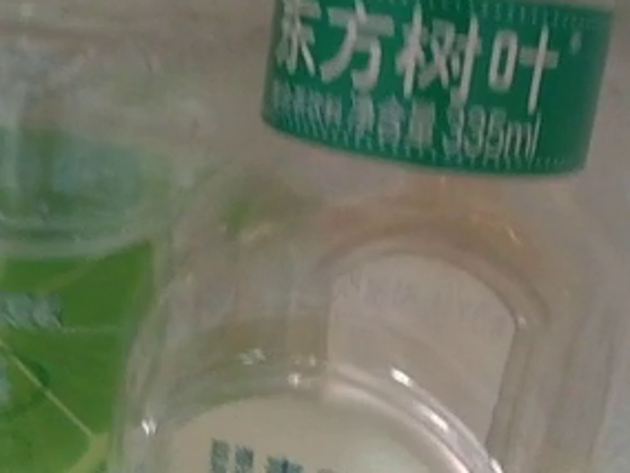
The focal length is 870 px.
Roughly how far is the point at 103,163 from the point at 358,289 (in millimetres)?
36

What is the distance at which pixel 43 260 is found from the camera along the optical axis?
10.2 cm

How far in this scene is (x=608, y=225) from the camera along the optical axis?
5.13 inches

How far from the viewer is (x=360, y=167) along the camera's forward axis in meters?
0.091

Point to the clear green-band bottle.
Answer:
(413, 338)

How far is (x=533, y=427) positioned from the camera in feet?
0.468

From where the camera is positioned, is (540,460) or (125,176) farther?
(540,460)

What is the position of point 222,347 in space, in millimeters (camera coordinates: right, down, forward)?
(-9, 12, 94)

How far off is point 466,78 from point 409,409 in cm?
3.3

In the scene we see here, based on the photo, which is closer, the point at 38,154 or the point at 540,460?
the point at 38,154

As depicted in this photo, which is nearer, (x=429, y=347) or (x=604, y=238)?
(x=429, y=347)

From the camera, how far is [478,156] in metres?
0.086

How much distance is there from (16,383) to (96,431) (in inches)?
0.43

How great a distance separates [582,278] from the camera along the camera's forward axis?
0.134 meters

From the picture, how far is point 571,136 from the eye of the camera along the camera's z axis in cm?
8.8

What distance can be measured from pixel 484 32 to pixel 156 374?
5.2 centimetres

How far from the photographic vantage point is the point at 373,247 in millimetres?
89

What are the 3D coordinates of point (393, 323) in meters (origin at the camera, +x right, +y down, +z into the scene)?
(0.008, 0.009, 0.088)
